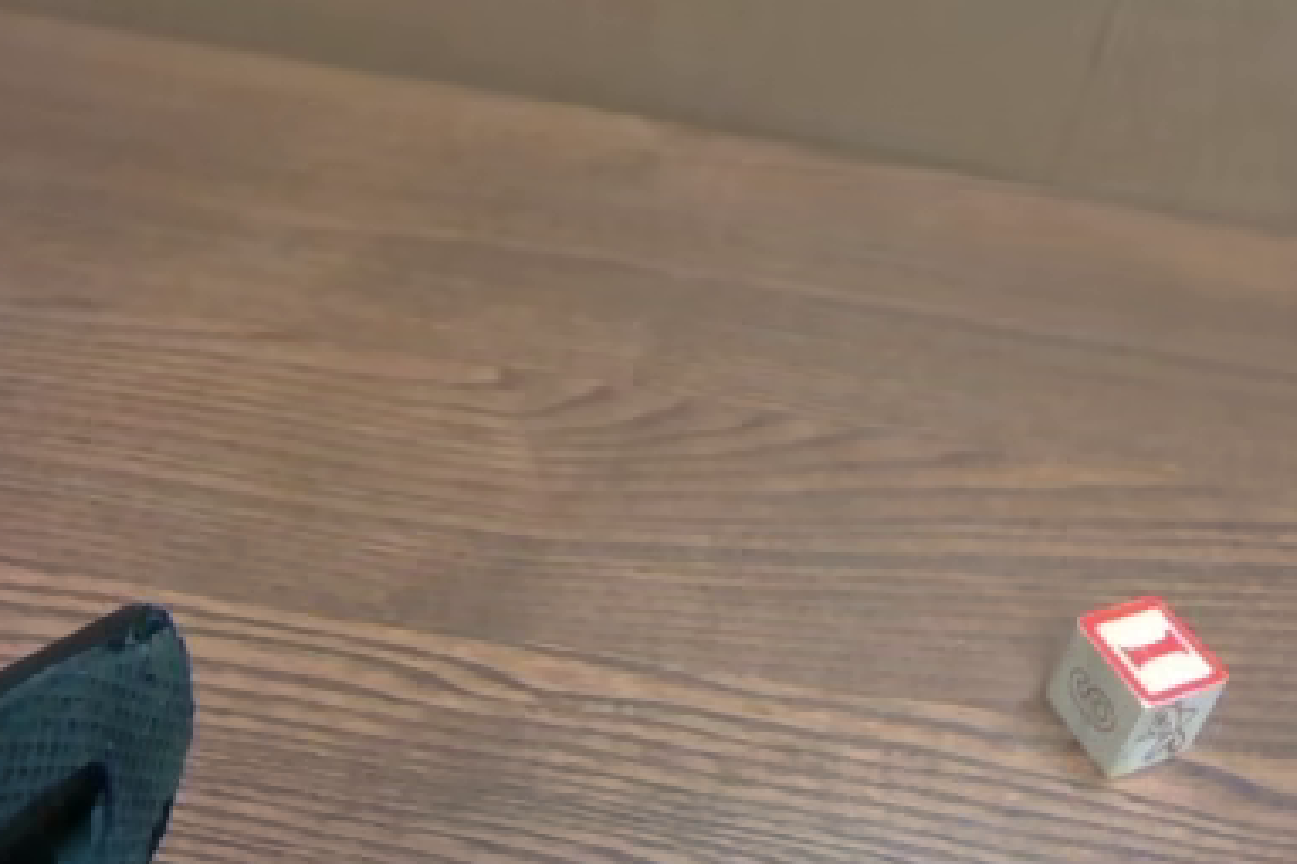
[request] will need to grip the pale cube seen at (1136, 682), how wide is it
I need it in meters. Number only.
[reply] 0.041
